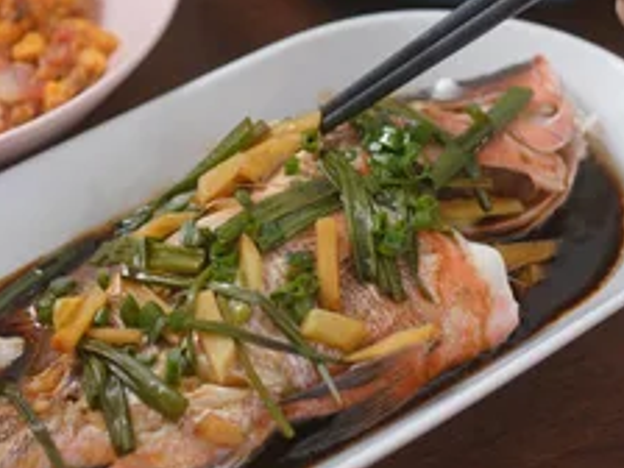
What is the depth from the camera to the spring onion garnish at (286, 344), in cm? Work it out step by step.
Opposite edges: (212, 281), (342, 399)
Real span across the line of sight ≈ 5.2 cm
Span in pixels = √((342 − 212)² + (399 − 281)²) = 176 px
Focal length ≈ 2230 px
Depth = focal length × real span / span in pixels = 2230 × 5.2 / 176 = 65.9 cm
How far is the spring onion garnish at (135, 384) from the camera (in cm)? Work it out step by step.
Opposite edges: (90, 341), (183, 415)
Real span across the line of sight ≈ 3.4 cm
Span in pixels = √((183 − 90)² + (415 − 341)²) = 119 px
Depth = focal length × real span / span in pixels = 2230 × 3.4 / 119 = 63.7 cm
